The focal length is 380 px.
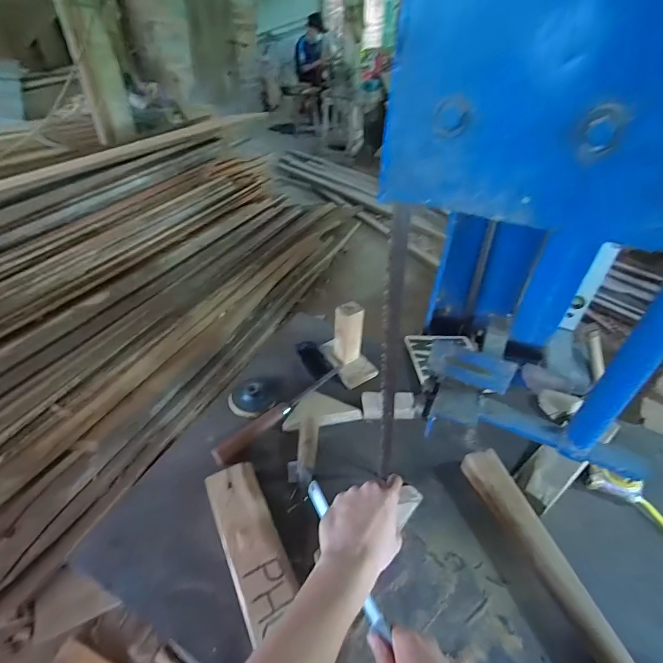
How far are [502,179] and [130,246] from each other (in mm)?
1482

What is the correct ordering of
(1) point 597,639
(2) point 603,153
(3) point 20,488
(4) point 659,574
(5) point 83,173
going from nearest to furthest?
(2) point 603,153 < (1) point 597,639 < (4) point 659,574 < (3) point 20,488 < (5) point 83,173

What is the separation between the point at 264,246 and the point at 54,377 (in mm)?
1059

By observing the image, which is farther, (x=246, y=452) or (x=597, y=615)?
(x=246, y=452)

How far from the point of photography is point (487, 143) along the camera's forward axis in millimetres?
252

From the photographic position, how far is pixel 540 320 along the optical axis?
0.879 metres

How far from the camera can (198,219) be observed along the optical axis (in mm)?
1657

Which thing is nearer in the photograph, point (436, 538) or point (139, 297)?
point (436, 538)

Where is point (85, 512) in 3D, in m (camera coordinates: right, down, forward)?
(-0.754, 0.556, 1.172)

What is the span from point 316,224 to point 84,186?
3.740 ft

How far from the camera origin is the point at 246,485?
58.3cm

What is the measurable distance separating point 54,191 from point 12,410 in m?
0.750

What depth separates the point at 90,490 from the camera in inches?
47.11

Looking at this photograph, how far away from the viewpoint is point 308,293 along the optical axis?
2163mm

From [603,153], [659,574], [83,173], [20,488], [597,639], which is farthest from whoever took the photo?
[83,173]

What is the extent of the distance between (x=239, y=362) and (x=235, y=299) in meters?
0.290

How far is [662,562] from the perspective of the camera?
549 millimetres

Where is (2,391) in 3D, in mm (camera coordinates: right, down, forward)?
(-994, 180, 1154)

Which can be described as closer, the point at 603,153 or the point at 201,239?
the point at 603,153

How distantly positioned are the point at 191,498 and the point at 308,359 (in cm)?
34.3

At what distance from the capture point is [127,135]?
215.7cm

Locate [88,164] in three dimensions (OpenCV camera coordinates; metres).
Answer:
(-0.913, -0.628, 1.434)

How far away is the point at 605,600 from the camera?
54.6 centimetres
